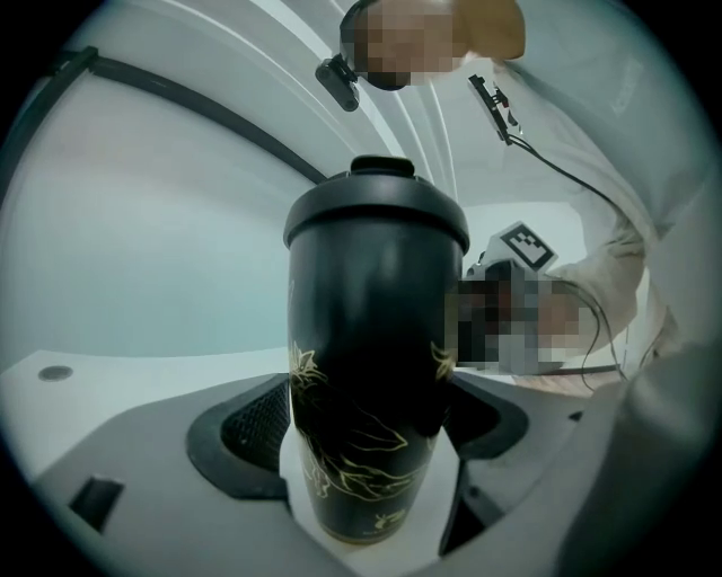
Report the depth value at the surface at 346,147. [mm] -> 807mm
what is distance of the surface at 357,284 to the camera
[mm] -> 79mm
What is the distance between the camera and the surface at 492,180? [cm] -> 117.4cm
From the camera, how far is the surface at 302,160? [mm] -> 883mm
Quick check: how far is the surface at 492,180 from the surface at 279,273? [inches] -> 73.8in
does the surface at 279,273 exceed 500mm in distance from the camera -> Yes
